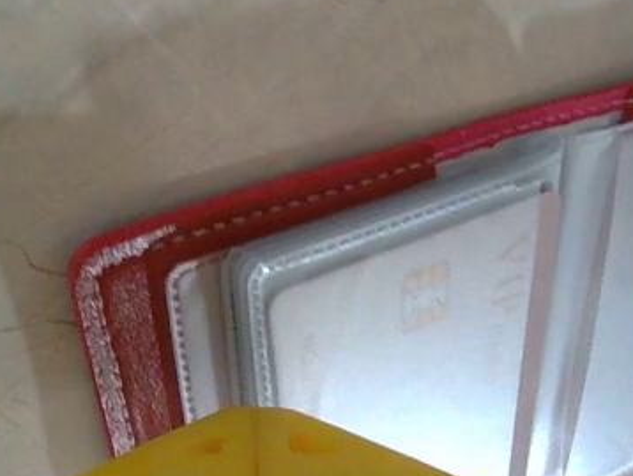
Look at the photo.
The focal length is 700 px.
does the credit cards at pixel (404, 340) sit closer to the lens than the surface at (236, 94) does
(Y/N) N
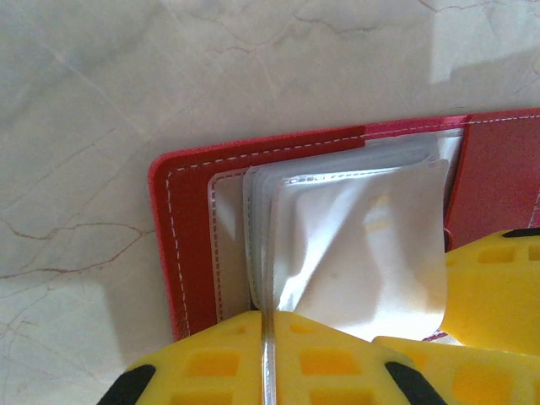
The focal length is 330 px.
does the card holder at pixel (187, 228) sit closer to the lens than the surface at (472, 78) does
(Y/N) Y
